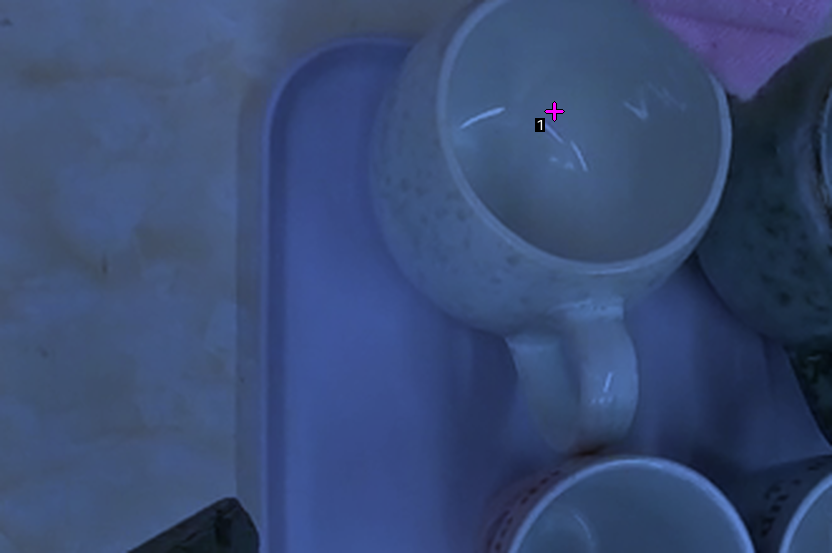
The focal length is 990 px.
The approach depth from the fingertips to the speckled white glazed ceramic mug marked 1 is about 191 mm.
